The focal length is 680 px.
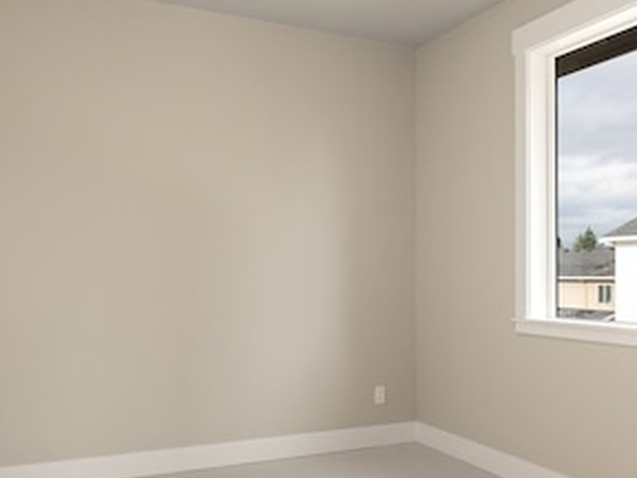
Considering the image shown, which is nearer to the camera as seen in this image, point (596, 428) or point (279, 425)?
point (596, 428)

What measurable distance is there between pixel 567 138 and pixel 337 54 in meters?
1.59

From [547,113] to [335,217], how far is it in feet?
4.69

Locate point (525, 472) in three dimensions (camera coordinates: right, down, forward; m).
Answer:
(1.12, 1.26, 3.59)

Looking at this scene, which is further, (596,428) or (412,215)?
(412,215)

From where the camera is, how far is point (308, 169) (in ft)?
14.3

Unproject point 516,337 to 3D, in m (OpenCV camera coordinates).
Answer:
(1.10, 0.55, 3.73)

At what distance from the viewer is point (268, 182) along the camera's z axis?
13.9ft

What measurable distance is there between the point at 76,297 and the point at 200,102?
1332 millimetres

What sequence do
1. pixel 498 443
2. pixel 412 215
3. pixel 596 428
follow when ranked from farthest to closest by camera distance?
pixel 412 215 > pixel 498 443 > pixel 596 428

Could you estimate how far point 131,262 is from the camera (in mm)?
3818

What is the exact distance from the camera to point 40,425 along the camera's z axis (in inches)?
140

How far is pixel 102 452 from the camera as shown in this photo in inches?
145

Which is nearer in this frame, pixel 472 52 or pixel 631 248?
pixel 631 248

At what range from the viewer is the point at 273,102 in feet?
14.0

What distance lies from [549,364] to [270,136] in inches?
83.2

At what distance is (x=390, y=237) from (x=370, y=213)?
8.7 inches

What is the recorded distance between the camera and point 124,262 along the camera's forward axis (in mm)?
3800

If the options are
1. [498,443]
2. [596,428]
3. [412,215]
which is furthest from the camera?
[412,215]

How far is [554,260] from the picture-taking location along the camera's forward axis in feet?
12.3

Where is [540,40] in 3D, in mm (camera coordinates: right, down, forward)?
(1155, -1018, 3606)

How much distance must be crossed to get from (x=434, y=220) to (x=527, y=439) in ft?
5.04

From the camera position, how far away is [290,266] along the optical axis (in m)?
4.27
